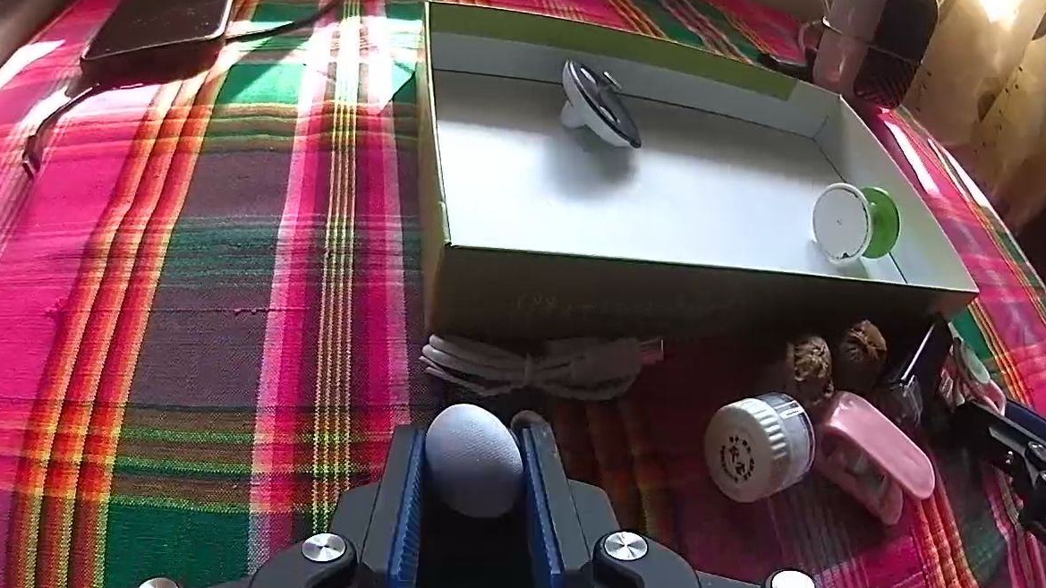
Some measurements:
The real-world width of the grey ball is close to 1.9 cm.
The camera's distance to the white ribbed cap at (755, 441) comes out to 12.0 cm.
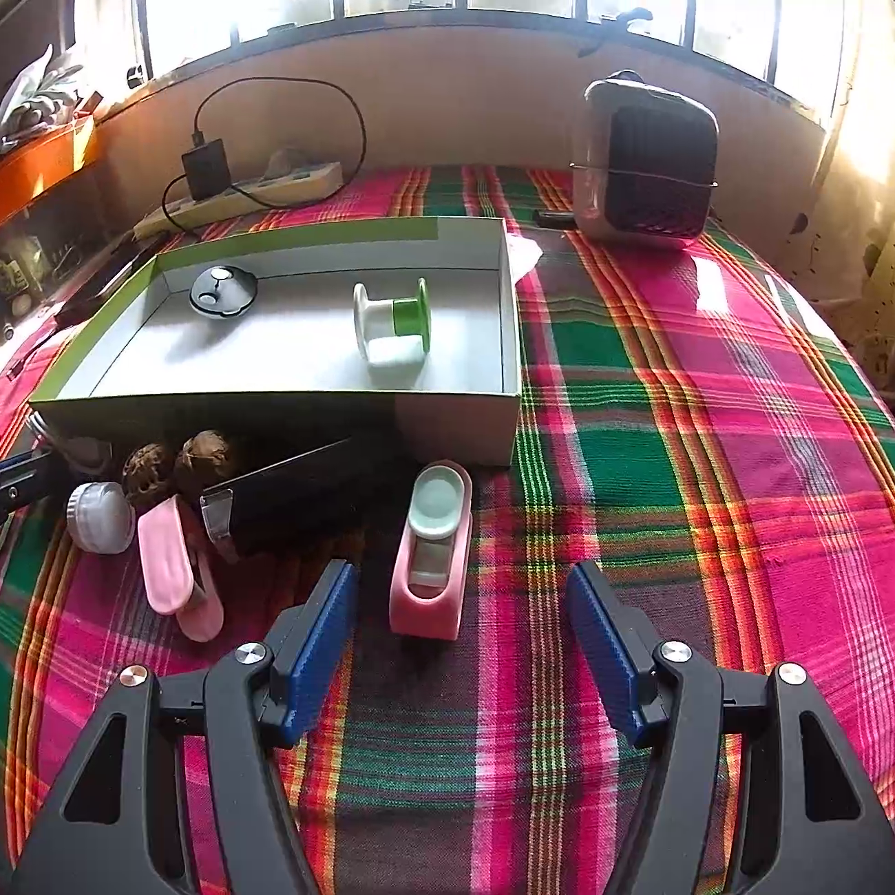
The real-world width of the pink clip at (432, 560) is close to 1.8 cm.
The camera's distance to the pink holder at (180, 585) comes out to 9.7 cm.
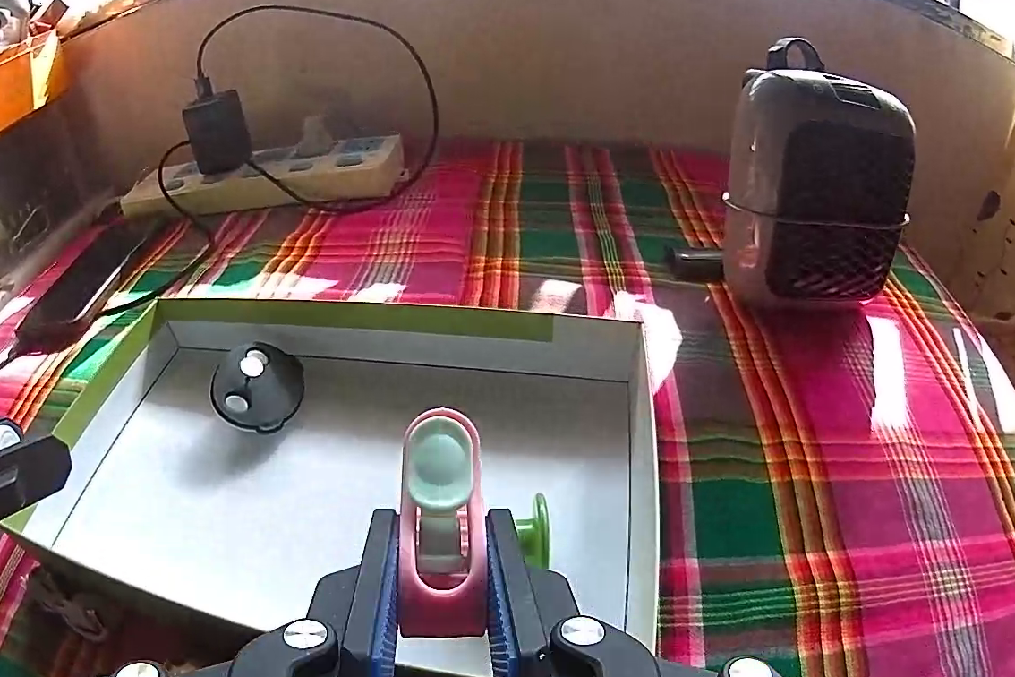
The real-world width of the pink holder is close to 1.8 cm.
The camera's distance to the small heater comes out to 19.4 cm.
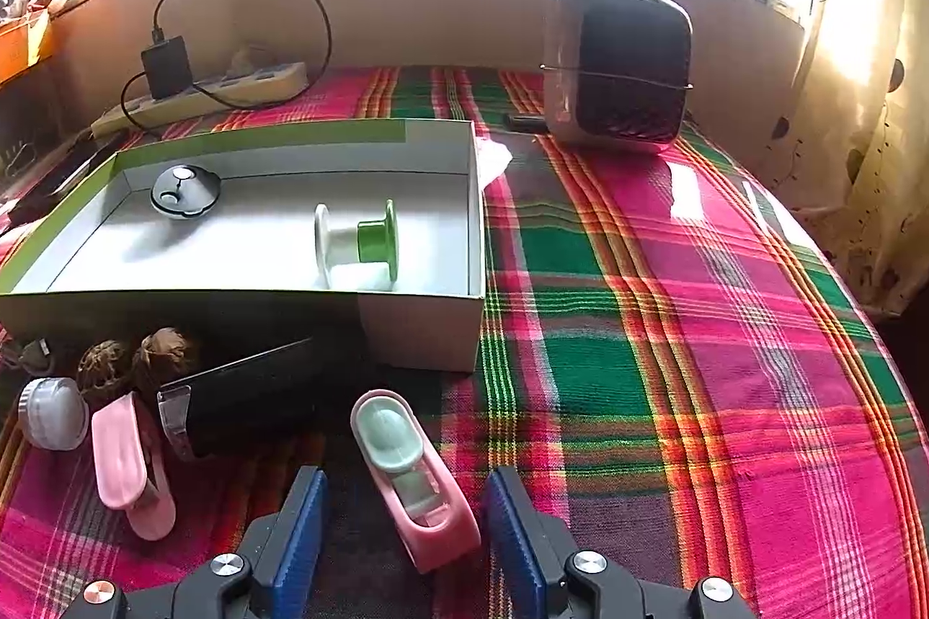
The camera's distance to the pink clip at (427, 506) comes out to 10.8 cm.
